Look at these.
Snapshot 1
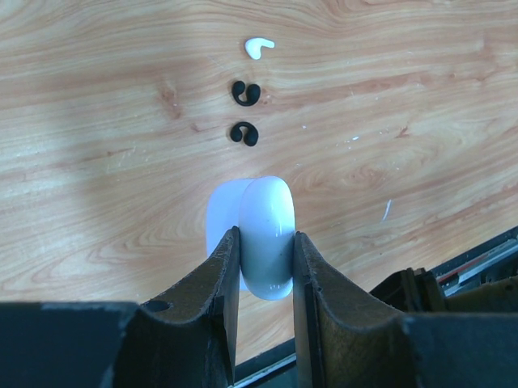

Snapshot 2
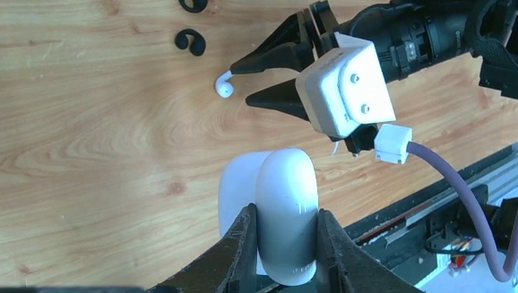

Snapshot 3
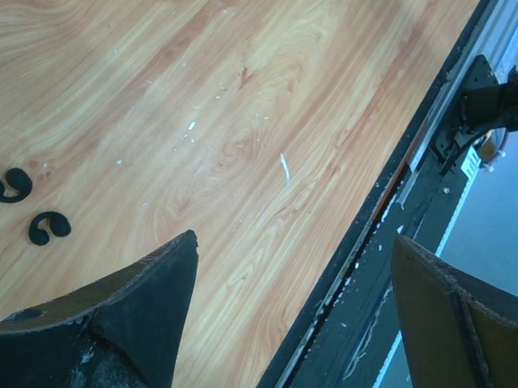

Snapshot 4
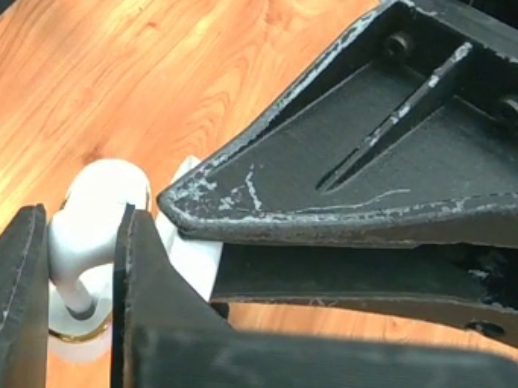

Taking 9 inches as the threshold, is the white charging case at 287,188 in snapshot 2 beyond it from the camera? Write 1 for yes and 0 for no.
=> 0
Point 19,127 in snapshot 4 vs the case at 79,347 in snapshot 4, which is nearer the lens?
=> case at 79,347 in snapshot 4
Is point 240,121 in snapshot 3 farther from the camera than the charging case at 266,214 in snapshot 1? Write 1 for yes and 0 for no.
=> 1
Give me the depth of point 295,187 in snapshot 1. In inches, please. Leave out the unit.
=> 14.9
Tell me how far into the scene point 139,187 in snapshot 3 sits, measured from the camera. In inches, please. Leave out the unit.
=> 13.2
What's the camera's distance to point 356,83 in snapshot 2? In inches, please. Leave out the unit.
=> 8.5
